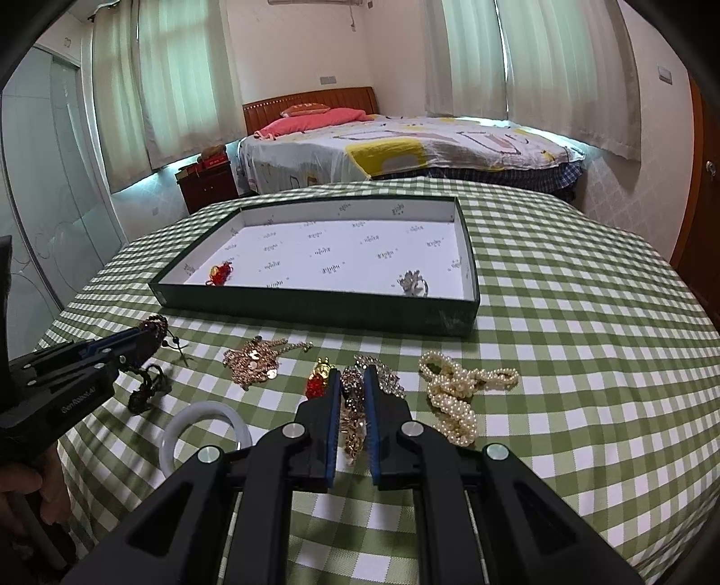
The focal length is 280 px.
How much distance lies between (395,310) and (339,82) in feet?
9.87

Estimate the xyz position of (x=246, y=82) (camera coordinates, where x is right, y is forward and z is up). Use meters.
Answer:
(-0.946, 1.733, 2.058)

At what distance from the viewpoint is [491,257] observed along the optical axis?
0.26 meters

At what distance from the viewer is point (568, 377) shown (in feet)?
0.47

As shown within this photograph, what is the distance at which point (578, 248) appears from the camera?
0.26m

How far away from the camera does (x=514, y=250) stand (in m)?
0.27

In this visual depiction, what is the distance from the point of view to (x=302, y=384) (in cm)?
17.7

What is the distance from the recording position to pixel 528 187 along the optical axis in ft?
2.87

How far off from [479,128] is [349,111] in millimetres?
1329

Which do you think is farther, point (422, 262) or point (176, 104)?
point (176, 104)

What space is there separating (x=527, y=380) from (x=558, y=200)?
0.54m

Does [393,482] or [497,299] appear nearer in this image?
[393,482]

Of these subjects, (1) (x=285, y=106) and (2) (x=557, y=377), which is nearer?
(2) (x=557, y=377)

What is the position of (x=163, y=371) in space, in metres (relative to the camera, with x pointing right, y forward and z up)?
(-0.164, 0.197, -0.054)

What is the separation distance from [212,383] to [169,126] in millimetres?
2526

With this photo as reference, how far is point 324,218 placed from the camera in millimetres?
376

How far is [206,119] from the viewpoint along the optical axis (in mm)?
1711
